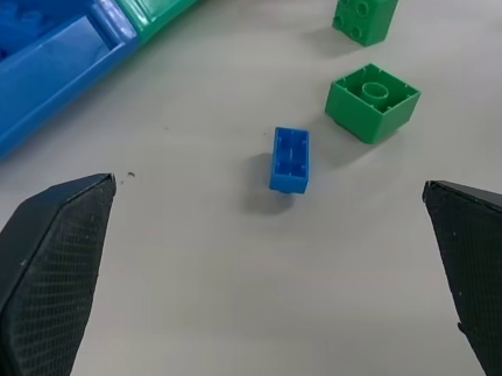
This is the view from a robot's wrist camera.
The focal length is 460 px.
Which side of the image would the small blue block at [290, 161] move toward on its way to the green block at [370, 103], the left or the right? right
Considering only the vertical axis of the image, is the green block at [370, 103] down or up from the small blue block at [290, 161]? up
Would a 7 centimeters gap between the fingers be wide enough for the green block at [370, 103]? Yes
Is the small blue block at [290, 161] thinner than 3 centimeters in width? Yes
